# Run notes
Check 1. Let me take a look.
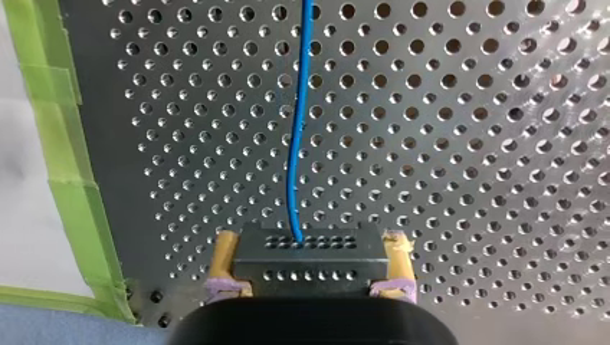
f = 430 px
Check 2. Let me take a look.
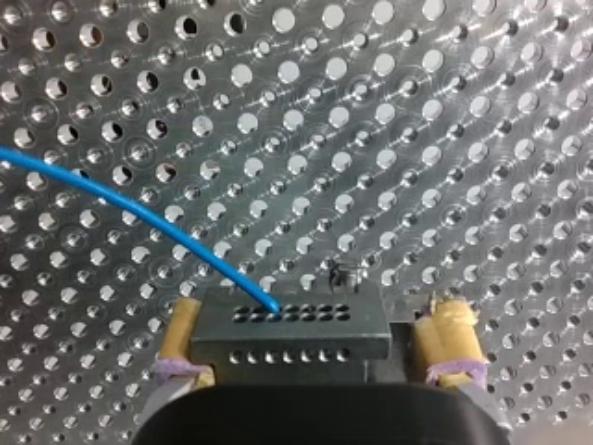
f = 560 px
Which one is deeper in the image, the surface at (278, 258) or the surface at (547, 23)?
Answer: The surface at (278, 258)
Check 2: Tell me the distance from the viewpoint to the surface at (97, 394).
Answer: Approx. 12in
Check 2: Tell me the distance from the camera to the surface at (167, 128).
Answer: Approx. 10in
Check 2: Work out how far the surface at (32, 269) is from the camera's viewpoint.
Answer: Approx. 11in
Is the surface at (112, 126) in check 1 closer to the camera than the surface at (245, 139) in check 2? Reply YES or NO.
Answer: NO
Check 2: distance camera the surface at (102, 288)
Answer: Approx. 11in
